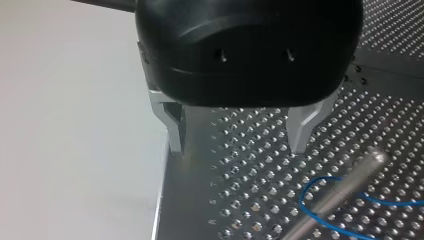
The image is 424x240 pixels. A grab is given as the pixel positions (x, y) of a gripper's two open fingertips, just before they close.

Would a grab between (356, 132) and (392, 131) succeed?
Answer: No

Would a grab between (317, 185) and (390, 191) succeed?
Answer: Yes

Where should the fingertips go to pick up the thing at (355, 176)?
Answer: [[331, 185], [374, 182]]

